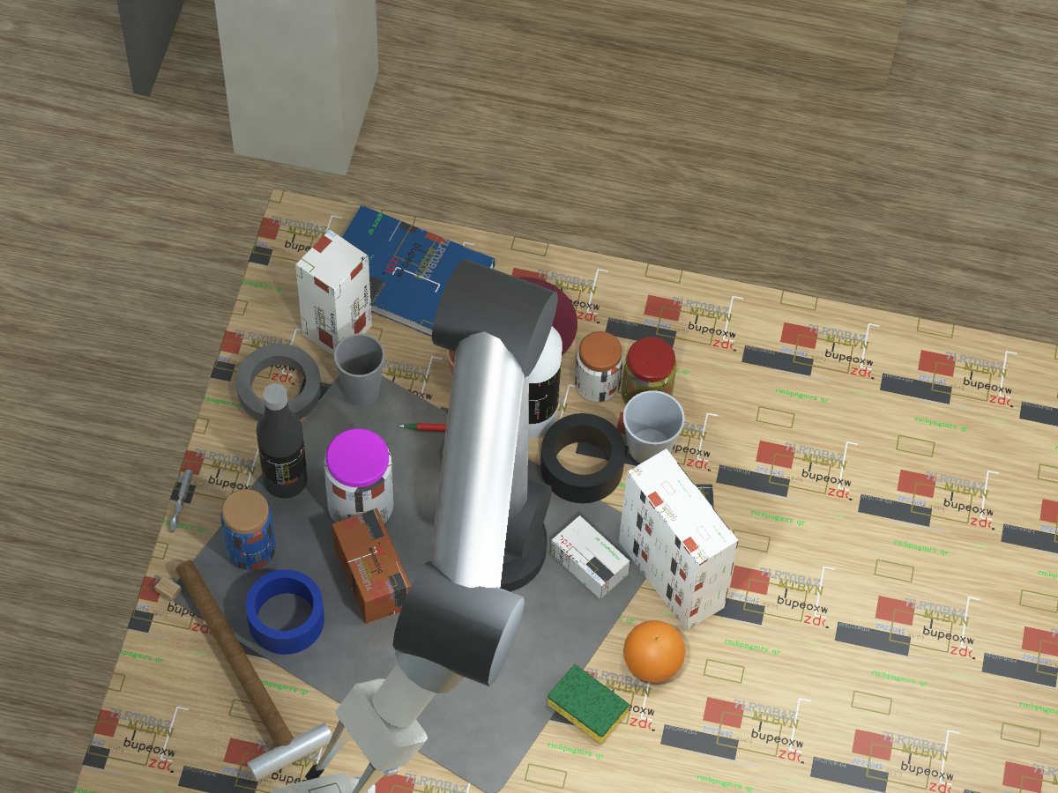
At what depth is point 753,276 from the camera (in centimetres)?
473.0

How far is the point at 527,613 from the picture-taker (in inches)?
134.70

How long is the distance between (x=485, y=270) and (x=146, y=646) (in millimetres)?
815

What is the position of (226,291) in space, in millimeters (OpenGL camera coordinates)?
(-545, 190, -4686)

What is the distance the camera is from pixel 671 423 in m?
3.527

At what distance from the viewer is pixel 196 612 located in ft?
11.189

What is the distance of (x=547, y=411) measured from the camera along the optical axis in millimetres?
3502

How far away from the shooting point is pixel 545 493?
10.942ft

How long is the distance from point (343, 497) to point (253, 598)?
175 mm

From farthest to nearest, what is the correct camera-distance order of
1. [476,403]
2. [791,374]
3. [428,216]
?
[428,216], [791,374], [476,403]

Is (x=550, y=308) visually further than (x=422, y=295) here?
No

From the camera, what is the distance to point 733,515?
350.4 centimetres

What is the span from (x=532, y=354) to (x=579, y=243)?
1.875m

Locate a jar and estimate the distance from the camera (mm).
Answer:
(649, 367), 3495 mm

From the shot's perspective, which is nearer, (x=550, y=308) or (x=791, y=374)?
(x=550, y=308)

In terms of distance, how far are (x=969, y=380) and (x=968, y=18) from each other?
5.262 feet

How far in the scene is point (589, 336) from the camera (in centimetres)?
352.5

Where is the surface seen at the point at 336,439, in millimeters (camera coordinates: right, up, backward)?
(-250, -56, -3382)
